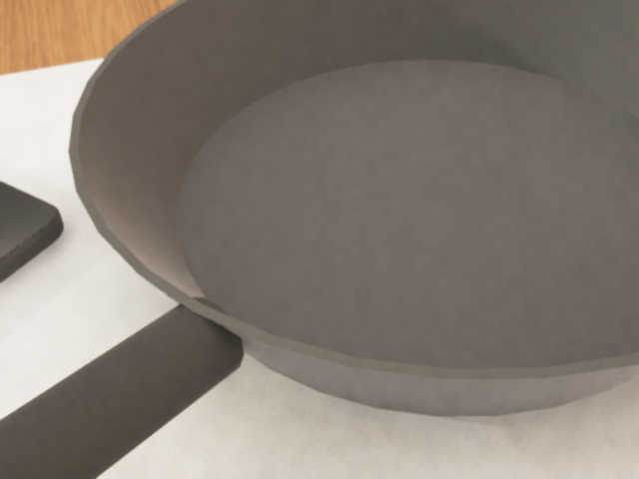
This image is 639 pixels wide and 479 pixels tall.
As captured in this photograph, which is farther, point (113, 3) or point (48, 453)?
point (113, 3)

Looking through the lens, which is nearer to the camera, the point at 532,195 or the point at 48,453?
the point at 48,453

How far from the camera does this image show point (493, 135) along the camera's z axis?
324 mm

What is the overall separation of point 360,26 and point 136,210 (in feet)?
0.491

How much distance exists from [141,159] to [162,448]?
0.352 feet

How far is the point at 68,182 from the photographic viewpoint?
31.8 centimetres

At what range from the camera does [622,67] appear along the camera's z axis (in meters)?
0.336

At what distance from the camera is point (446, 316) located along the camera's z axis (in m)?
0.253

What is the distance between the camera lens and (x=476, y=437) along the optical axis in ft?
0.740

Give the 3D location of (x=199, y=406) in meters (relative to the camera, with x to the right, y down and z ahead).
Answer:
(-0.034, 0.047, 0.236)

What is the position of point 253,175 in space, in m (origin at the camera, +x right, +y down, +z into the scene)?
(-0.024, -0.024, 0.310)

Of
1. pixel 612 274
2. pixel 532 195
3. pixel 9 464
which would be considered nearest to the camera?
pixel 9 464

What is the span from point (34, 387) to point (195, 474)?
58mm

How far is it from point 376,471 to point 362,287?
0.210 feet

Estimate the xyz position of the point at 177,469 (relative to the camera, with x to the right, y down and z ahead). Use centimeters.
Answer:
(-3.7, 6.0, 22.1)

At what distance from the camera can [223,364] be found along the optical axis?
201 mm

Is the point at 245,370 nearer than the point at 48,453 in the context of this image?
No

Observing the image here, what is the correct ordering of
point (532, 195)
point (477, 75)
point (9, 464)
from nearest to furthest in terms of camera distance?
point (9, 464)
point (532, 195)
point (477, 75)

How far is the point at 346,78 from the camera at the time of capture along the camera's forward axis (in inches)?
14.18

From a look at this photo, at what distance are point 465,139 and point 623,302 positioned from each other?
0.315 ft

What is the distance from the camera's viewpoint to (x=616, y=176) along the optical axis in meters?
0.302

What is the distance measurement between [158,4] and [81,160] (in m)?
1.693

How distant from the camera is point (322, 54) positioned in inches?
14.28
